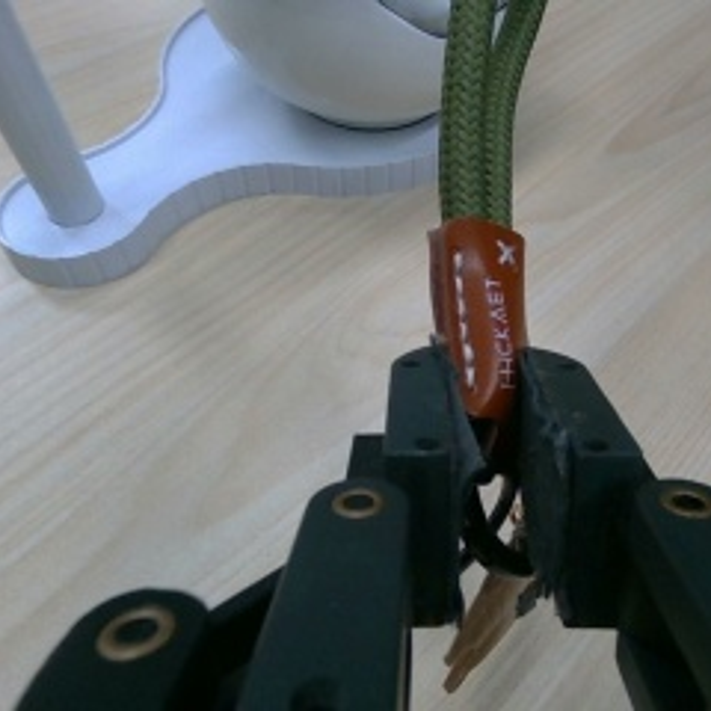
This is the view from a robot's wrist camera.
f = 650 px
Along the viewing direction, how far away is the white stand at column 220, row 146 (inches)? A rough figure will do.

10 inches.

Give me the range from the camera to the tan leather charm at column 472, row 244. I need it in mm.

100 millimeters.

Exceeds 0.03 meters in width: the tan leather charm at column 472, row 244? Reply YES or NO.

NO.

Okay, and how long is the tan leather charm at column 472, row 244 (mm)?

31 millimeters.

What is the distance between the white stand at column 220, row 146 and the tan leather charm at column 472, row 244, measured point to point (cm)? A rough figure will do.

20 centimeters.

